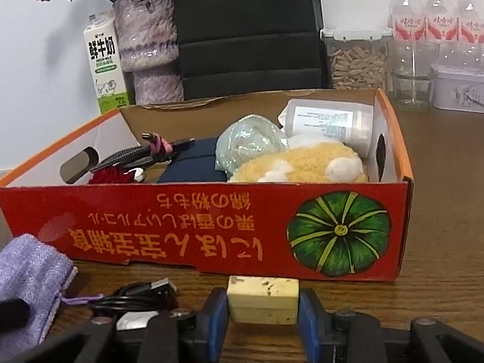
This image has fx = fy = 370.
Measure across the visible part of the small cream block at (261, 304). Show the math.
Real span ≈ 2.0 cm
Opposite edges: (261, 324), (263, 277)
Span in the image = √((263 - 261)² + (324 - 277)²) = 47 px
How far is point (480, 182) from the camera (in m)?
0.317
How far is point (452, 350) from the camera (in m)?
0.076
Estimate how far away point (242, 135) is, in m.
0.296
